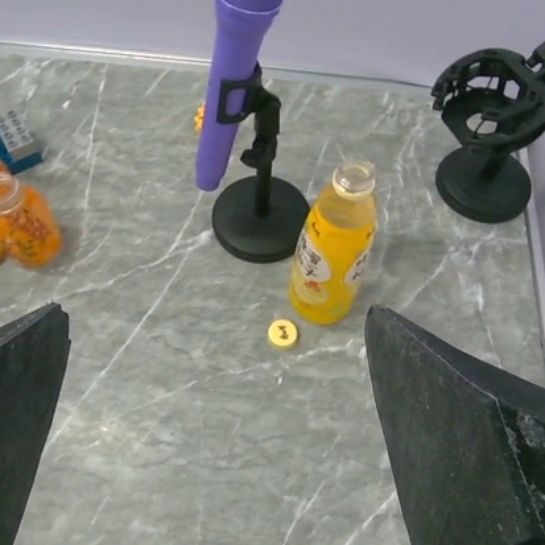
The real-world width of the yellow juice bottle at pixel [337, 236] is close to 5.7 cm.
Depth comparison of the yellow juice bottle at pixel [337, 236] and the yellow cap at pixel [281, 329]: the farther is the yellow cap.
